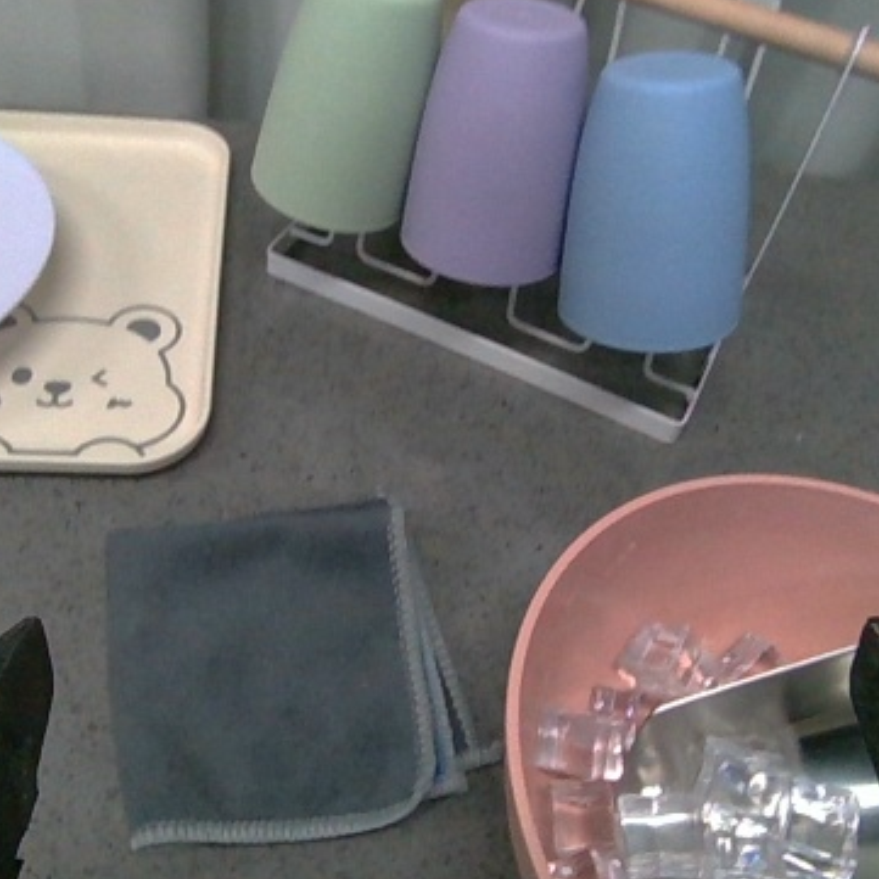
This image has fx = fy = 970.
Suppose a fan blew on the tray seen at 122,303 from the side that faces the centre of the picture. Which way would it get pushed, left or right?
left
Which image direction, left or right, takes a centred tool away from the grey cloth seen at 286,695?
right
